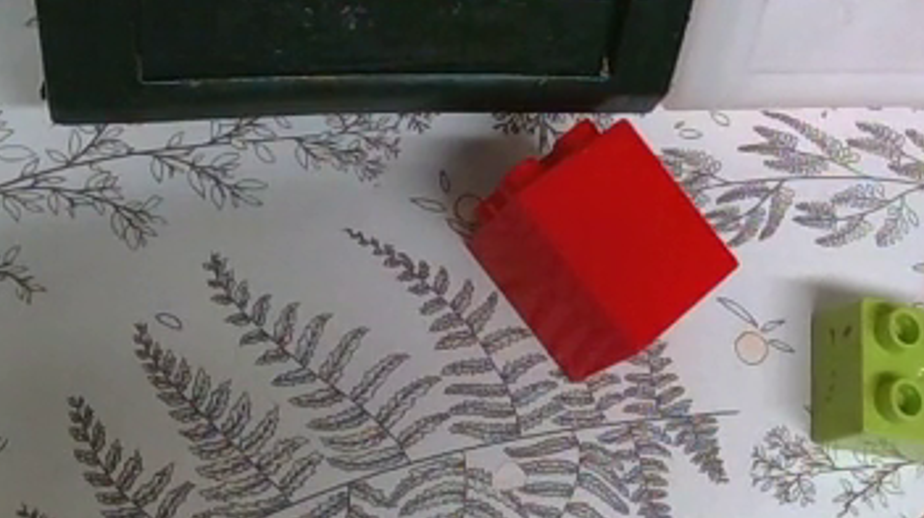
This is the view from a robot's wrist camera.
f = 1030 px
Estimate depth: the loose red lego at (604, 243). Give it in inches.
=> About 7.8 in
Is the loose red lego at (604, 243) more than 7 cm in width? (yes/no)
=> No
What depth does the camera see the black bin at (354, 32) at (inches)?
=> About 7.3 in
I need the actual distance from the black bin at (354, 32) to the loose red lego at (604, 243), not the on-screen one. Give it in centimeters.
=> About 6.1 cm
